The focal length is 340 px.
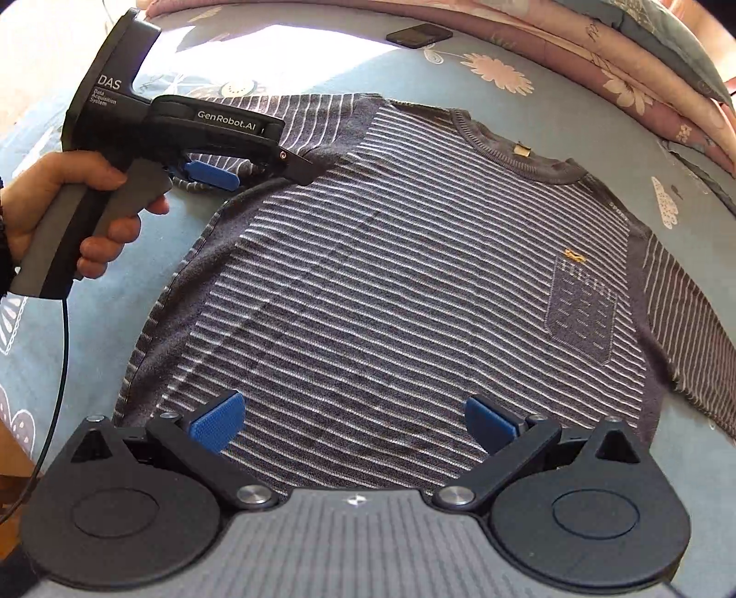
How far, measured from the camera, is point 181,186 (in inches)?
13.23

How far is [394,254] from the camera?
1.047 ft

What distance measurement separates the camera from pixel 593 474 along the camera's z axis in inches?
2.12

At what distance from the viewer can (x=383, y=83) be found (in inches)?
17.13

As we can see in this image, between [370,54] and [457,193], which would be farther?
[370,54]

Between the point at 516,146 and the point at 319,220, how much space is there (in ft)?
0.981

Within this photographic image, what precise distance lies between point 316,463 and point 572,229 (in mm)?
379

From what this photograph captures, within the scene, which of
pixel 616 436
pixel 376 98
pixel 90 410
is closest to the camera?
pixel 616 436

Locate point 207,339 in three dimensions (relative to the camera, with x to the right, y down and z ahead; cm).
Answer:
(-12.8, 2.0, 27.4)

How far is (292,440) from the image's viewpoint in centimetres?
25.0

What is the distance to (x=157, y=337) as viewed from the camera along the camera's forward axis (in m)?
0.271

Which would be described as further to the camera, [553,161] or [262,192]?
[553,161]

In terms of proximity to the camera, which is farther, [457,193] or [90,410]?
[457,193]

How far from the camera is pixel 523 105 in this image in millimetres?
454

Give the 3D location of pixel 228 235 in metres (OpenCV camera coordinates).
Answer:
(-0.124, -0.077, 0.309)

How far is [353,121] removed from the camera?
14.82 inches

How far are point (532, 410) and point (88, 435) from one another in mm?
308

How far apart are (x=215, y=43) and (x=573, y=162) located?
2.300ft

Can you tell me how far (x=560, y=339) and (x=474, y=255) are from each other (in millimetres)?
121

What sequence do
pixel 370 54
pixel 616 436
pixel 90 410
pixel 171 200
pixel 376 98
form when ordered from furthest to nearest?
pixel 370 54
pixel 376 98
pixel 171 200
pixel 90 410
pixel 616 436

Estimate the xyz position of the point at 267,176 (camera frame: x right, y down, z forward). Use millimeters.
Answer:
(-94, -146, 334)

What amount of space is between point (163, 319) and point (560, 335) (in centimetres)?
37.4

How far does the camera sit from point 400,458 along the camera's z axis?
25.1 centimetres
